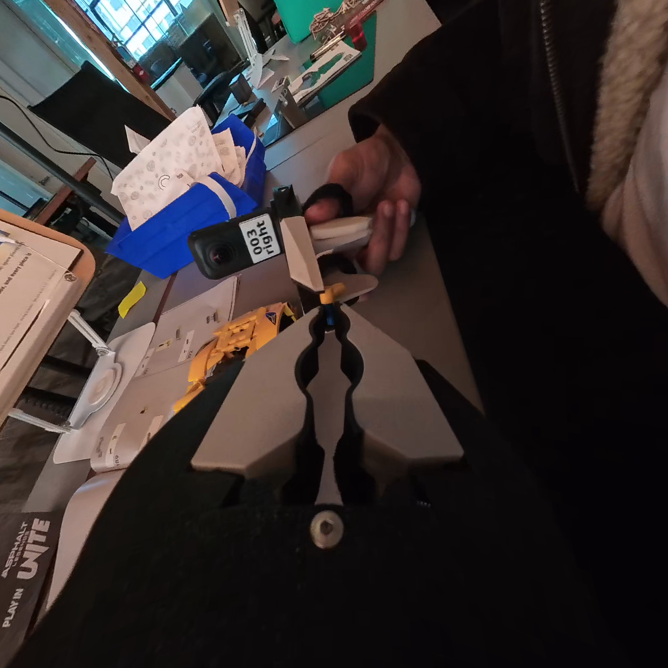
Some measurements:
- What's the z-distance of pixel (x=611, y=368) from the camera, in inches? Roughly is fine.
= 6
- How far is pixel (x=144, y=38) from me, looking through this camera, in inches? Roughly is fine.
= 185
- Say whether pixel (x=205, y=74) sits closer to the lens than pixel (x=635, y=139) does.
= nope
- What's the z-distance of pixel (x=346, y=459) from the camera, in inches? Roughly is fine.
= 8
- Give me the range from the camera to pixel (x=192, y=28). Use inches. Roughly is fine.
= 193
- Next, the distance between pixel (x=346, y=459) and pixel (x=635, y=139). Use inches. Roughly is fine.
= 10
